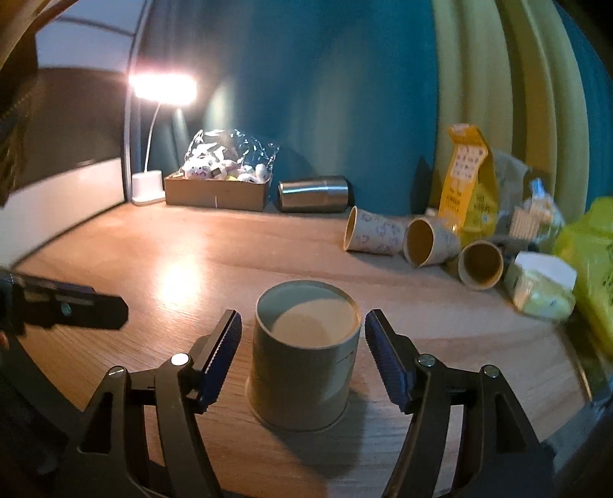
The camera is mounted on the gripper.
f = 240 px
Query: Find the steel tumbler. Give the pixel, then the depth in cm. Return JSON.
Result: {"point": [314, 193], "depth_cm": 51}
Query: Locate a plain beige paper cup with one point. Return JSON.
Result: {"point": [306, 356]}
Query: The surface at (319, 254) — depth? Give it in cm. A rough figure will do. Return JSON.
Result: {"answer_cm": 36}
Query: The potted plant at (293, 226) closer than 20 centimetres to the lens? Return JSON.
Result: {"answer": null}
